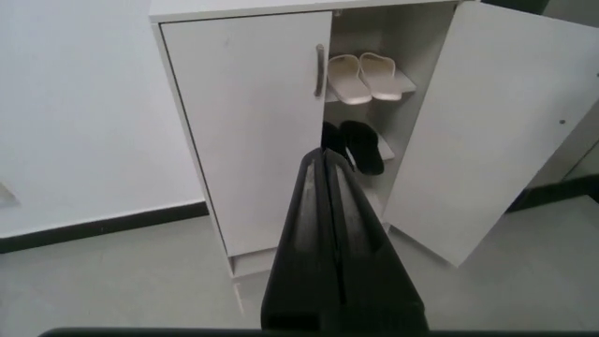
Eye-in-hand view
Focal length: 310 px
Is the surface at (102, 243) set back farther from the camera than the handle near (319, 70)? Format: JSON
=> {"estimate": true}
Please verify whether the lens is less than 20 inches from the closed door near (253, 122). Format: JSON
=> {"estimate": false}
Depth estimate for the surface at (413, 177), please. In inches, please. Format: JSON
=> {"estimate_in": 34.4}
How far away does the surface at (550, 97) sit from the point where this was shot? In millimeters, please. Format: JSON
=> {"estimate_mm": 560}
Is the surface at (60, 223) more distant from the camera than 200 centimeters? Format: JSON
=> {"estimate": false}
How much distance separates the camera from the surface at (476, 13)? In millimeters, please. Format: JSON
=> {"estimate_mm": 563}
